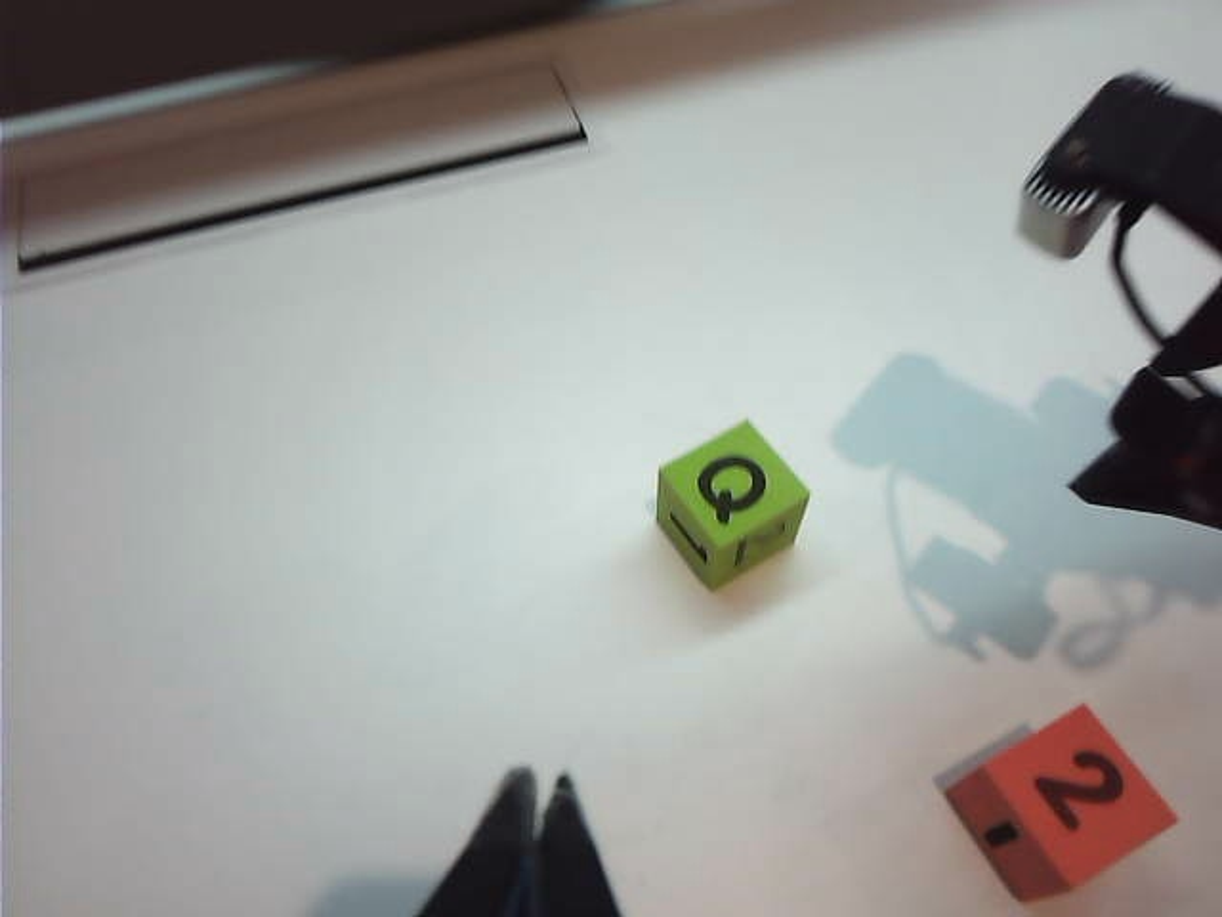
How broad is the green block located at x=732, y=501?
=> The span of the green block located at x=732, y=501 from edge to edge is 0.069 meters.
